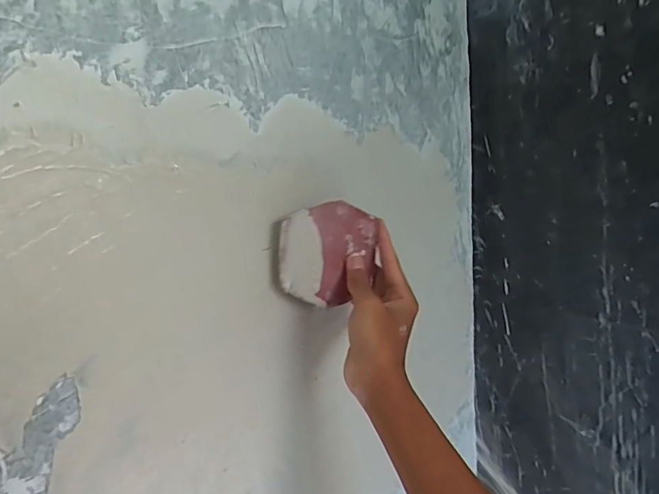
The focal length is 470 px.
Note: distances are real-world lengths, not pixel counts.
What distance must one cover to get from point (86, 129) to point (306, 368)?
0.30 m

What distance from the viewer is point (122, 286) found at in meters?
0.35

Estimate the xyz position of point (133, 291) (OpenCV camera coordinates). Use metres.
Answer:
(-0.145, 0.033, 0.351)

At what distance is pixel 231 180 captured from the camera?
0.41 m

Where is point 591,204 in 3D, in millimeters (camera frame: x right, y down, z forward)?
(360, -58, 648)

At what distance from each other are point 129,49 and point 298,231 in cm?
19.5

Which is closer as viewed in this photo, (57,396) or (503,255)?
(57,396)

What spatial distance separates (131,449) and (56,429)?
0.06 metres

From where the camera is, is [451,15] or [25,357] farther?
[451,15]

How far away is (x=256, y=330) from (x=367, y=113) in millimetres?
269

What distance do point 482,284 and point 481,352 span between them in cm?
13.9

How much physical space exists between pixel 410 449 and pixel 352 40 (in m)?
0.41

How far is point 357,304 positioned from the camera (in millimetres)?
419

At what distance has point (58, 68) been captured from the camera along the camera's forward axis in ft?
1.02

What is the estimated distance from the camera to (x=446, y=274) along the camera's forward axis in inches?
26.72

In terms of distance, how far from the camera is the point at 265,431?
0.46 m

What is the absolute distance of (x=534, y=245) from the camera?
2.390ft

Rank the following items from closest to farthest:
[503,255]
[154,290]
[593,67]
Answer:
[154,290] < [593,67] < [503,255]

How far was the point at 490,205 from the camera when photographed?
29.58 inches

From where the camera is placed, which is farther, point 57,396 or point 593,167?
point 593,167

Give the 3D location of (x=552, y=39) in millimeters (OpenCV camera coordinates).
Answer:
(286, -266, 606)

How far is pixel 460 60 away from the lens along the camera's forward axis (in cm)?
65.5

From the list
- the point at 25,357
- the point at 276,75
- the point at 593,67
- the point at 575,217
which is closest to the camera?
the point at 25,357
